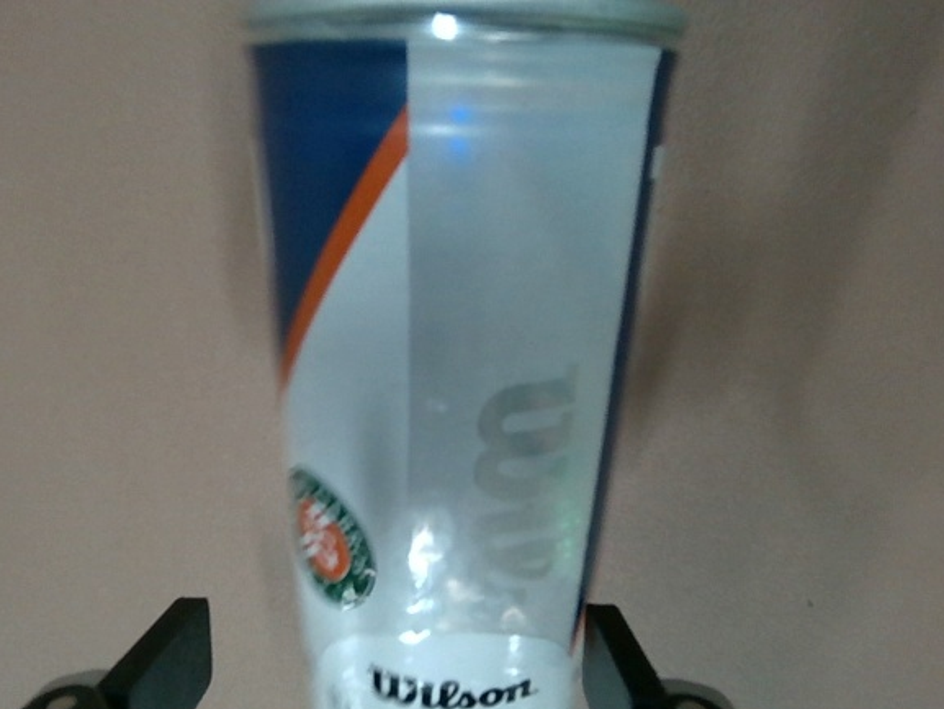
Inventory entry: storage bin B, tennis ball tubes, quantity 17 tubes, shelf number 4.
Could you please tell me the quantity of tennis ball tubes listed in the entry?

The entry lists 17 tubes.

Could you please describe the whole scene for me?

A clear cylindrical container with blue, orange and white markings and the word Wilson near the bottom stands out against a plain beige surface. Two dark gripper fingers are visible at the lower edge, one on either side of it. The picture is slightly blurry, with soft shadows on the right and bright reflections on the container.

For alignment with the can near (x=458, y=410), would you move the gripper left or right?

right

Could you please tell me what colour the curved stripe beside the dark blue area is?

Orange

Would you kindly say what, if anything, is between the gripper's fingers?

A clear plastic tube-shaped container

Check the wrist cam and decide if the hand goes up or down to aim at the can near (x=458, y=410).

up

